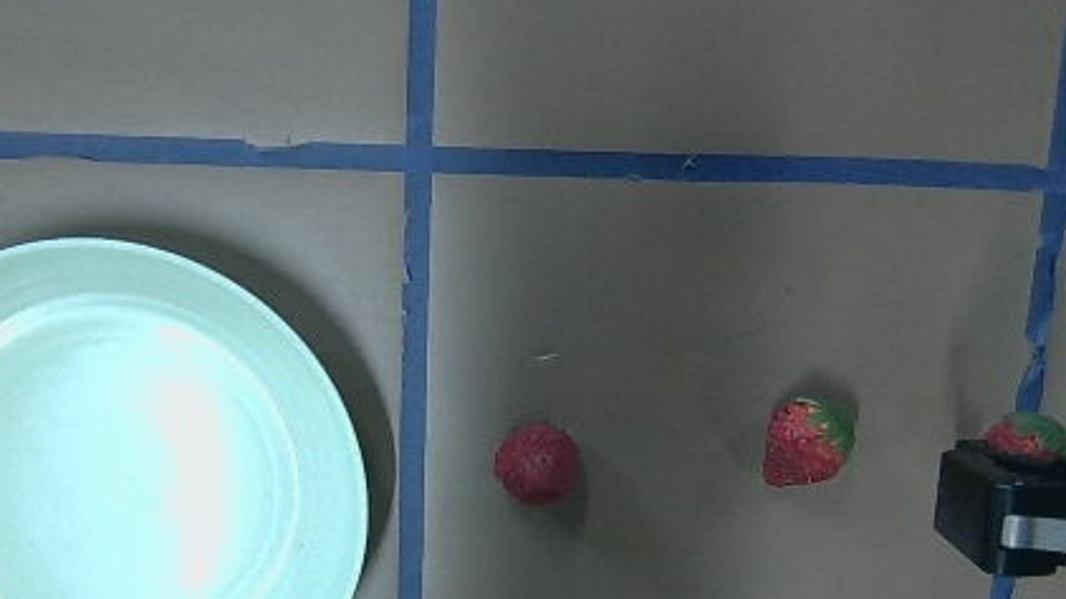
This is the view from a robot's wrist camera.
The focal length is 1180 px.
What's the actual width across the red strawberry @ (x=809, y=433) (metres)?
0.031 metres

